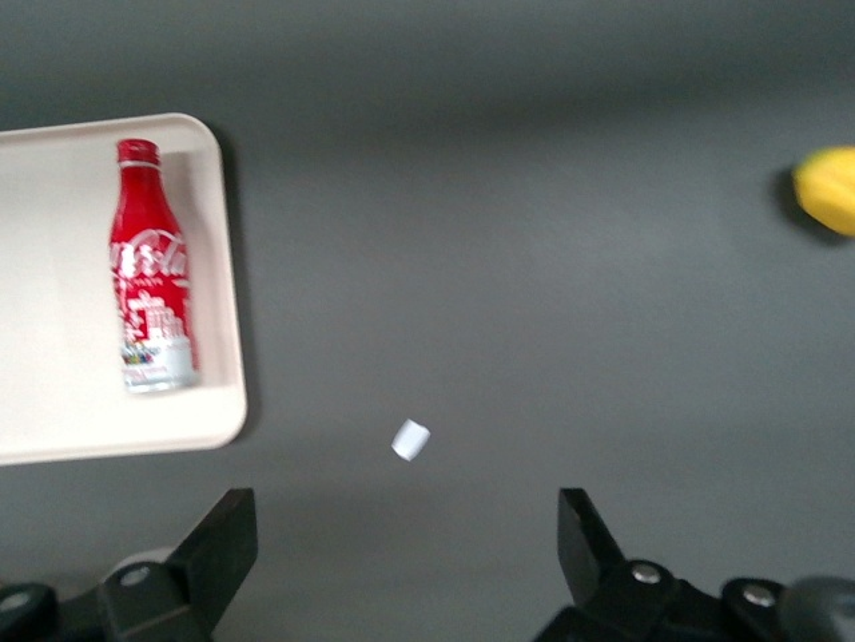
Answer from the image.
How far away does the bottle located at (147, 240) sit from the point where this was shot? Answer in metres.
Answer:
Around 0.387 metres
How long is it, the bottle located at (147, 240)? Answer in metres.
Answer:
Around 0.192 metres
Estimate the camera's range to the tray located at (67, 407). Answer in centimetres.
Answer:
Around 42.4 centimetres
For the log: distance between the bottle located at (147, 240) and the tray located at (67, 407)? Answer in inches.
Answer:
Around 6.5 inches
